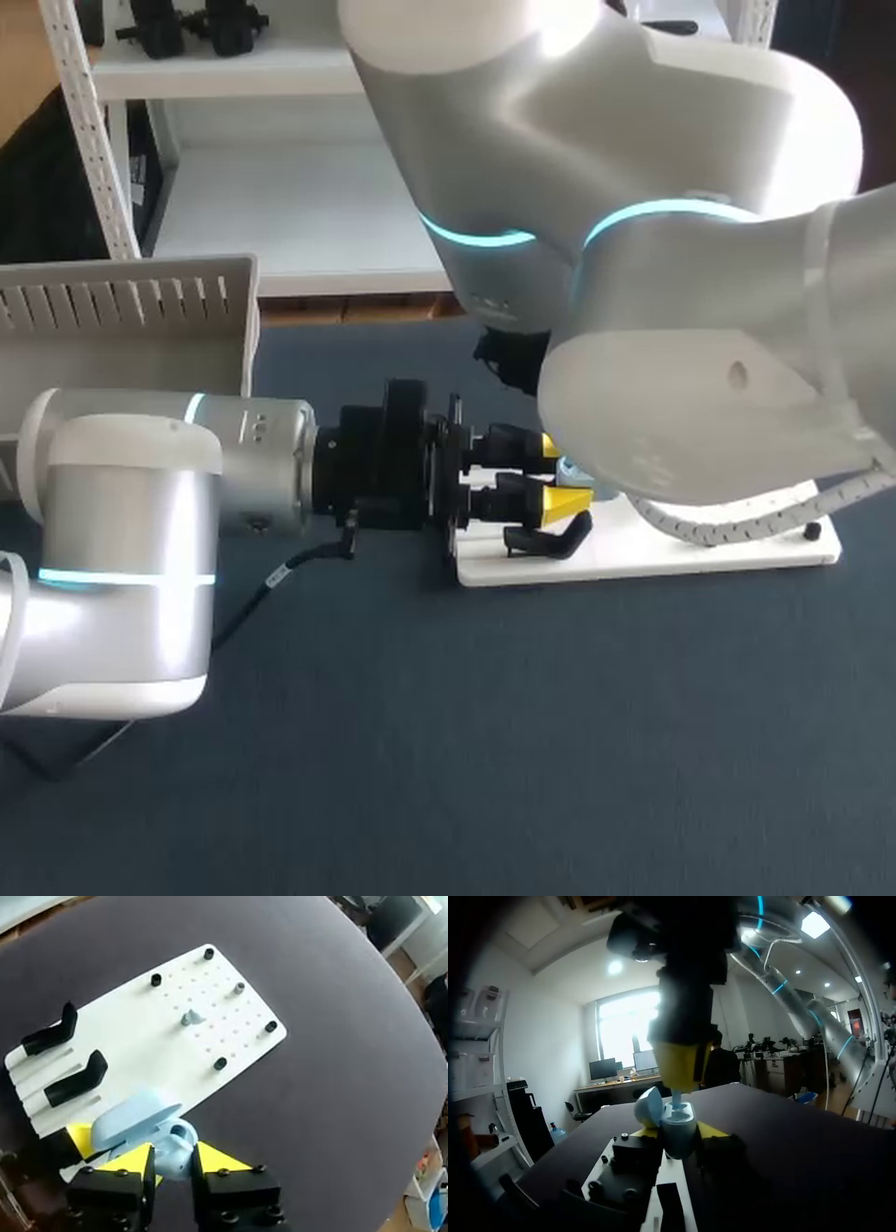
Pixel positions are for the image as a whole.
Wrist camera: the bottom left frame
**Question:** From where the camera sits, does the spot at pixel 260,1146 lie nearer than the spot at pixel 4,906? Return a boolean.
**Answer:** true

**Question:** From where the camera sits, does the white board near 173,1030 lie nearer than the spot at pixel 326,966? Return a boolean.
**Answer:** true

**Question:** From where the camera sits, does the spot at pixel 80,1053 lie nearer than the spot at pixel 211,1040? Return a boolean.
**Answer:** true

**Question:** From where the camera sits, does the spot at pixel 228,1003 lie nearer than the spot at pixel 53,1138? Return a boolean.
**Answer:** false

